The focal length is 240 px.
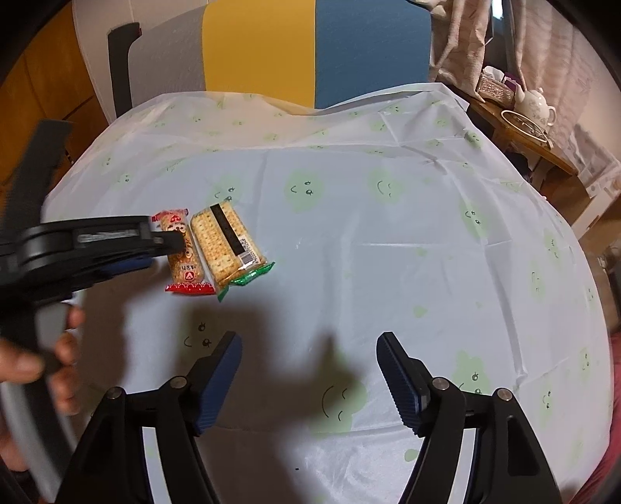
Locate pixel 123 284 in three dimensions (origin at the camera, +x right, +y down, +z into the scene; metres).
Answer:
(-0.206, 0.015, 0.209)

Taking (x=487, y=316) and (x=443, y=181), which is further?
(x=443, y=181)

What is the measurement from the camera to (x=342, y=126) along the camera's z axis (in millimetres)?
511

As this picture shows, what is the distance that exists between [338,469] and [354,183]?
296mm

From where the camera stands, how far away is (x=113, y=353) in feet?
0.56

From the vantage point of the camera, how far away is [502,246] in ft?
0.75

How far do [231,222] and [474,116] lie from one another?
850mm

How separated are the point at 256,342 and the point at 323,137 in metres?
0.48

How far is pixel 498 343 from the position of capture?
0.575 feet

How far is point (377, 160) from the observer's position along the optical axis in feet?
0.99

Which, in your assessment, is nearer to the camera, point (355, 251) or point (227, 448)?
point (227, 448)

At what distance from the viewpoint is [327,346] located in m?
0.18

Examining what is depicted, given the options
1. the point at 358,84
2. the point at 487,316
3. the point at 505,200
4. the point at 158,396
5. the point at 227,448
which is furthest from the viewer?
the point at 358,84

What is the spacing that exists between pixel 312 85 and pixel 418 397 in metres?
0.83

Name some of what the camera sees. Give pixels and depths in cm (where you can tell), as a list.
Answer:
- red-ended biscuit pack [186, 266]: 19.5 cm
- white teapot [536, 104]
- green-ended cracker pack [224, 245]: 21.4 cm
- pale tablecloth [389, 239]: 23.4 cm

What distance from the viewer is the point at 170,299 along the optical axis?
0.667ft

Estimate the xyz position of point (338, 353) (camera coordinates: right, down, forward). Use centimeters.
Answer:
(2.4, 6.6, 18.1)

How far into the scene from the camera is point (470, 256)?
0.22 metres
